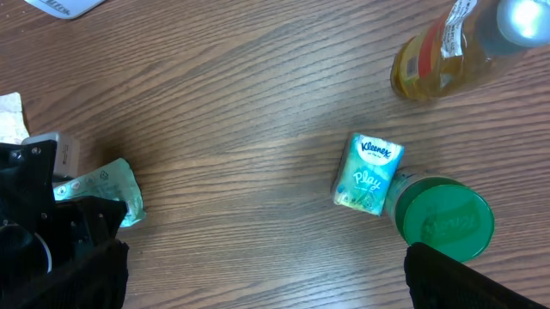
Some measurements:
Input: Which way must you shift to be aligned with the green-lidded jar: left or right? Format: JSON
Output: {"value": "right"}
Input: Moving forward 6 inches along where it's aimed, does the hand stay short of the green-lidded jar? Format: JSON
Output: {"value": false}
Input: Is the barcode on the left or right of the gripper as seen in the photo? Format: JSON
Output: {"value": "right"}
